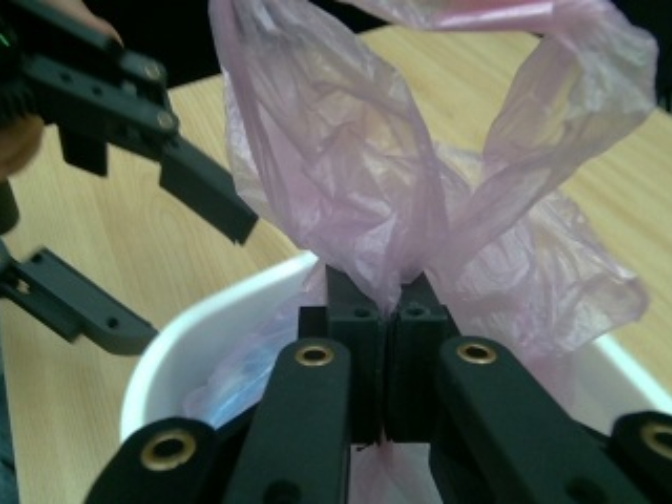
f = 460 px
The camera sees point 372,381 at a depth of 8 centimetres.
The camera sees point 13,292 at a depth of 12 centimetres.
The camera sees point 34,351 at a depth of 29 centimetres.
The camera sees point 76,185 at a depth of 38 centimetres.
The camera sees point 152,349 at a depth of 13 centimetres.
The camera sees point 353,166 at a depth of 10 centimetres.
